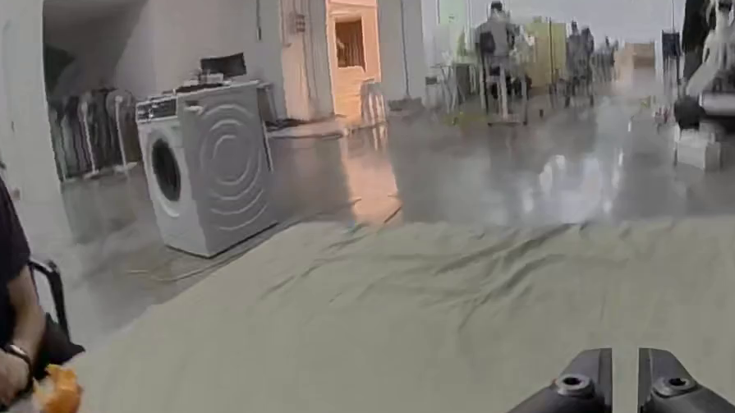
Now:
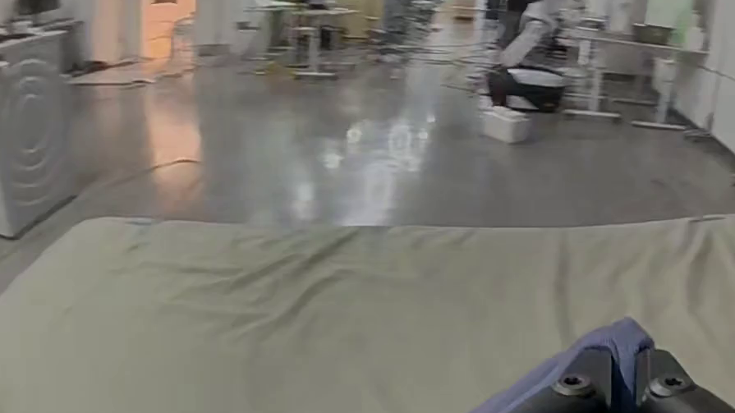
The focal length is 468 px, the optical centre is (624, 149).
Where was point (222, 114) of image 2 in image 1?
[417, 158]
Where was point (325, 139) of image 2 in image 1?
[520, 175]
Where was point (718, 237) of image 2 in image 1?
out of view
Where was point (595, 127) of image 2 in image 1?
out of view
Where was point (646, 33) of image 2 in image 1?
out of view
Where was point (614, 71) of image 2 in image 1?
out of view
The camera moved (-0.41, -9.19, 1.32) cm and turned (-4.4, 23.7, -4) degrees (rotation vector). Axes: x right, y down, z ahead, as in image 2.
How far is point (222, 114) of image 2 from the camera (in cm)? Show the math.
In image 1: (417, 158)
Lens distortion: too large to triangulate
Estimated depth ~ 290.7 cm
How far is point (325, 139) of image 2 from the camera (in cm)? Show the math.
In image 1: (520, 175)
Lens distortion: too large to triangulate
Estimated depth ~ 273.4 cm
